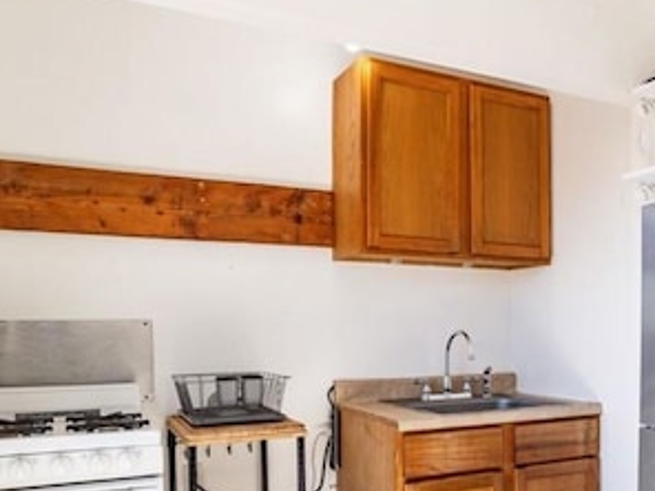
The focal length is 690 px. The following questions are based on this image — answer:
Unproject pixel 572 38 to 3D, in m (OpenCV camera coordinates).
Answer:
(0.86, -0.72, 2.39)

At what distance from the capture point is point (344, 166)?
305 cm

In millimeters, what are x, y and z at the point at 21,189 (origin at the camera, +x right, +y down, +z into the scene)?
(-1056, -180, 2750)

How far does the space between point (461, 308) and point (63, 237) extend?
1724mm

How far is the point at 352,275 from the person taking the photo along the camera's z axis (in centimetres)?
317

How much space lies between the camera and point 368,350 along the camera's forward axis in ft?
10.3

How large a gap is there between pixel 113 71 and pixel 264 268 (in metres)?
0.92

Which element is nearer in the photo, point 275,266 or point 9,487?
point 9,487

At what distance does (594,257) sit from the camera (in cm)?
284

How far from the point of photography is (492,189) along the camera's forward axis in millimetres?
3029

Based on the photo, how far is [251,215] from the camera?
2.99 m

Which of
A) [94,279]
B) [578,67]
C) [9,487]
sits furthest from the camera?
[94,279]

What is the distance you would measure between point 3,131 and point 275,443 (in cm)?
154

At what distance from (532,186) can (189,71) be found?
152 centimetres

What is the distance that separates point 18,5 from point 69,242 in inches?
33.4

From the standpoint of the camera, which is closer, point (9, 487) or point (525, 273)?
point (9, 487)

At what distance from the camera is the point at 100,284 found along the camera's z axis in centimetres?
284

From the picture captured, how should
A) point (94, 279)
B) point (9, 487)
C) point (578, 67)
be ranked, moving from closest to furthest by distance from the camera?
1. point (9, 487)
2. point (578, 67)
3. point (94, 279)

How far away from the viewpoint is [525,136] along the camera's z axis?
3.12 meters

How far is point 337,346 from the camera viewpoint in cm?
311

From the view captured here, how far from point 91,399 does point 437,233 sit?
4.84 ft

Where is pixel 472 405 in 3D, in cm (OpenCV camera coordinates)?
(67, 73, 304)

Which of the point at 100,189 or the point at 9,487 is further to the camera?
the point at 100,189
